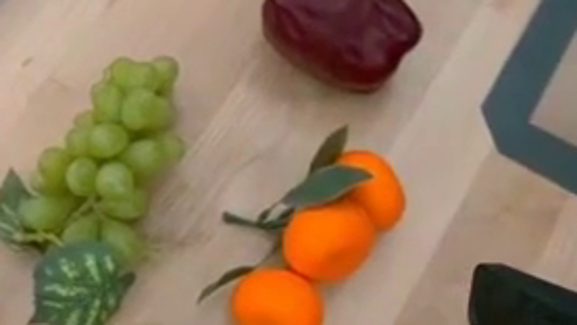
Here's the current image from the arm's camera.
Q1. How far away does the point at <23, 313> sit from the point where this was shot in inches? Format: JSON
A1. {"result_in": 13.0}

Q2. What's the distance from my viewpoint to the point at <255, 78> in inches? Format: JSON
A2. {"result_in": 15.8}

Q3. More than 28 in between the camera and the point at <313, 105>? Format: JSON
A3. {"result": false}

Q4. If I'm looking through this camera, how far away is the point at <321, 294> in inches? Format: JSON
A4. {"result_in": 14.1}

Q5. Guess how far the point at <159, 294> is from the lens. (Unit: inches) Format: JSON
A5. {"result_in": 13.6}

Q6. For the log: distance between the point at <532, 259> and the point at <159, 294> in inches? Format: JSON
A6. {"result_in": 7.7}

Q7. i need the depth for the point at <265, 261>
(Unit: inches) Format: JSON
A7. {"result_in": 13.9}

